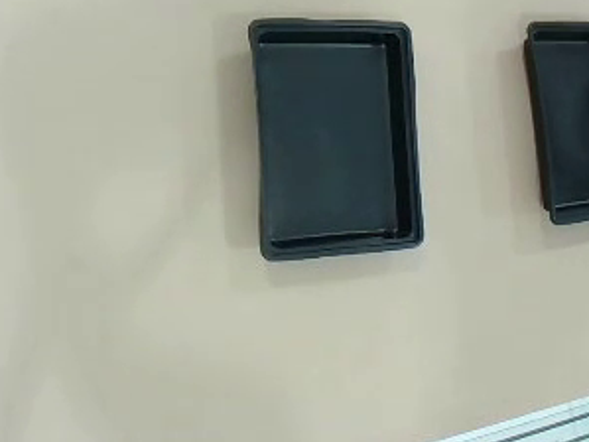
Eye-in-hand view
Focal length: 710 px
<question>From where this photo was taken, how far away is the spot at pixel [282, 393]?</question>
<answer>0.587 metres</answer>
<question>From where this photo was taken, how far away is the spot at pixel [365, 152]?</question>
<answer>0.599 metres</answer>
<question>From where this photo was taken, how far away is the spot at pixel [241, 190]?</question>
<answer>0.573 metres</answer>
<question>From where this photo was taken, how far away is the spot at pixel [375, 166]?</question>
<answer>0.601 metres</answer>
